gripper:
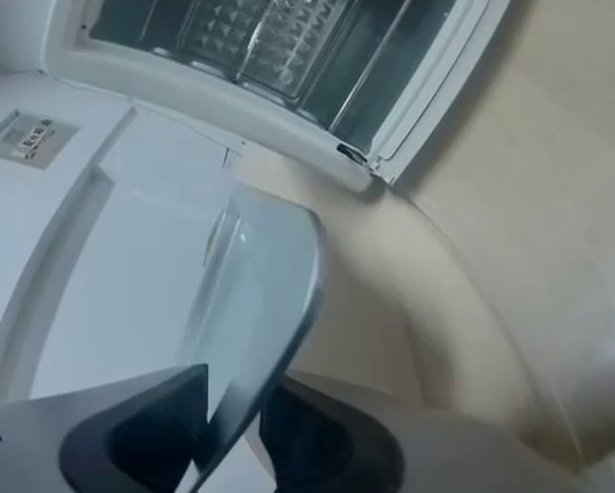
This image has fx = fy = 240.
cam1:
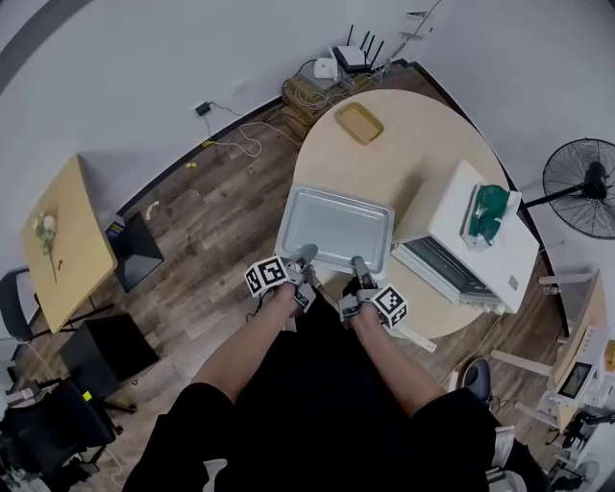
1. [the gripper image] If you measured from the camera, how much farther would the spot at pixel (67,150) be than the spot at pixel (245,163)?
16.0 centimetres
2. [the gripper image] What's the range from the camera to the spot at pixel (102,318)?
79.7 centimetres
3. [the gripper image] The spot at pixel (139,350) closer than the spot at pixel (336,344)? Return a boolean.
False
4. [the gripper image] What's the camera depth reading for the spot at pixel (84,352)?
68.6 centimetres
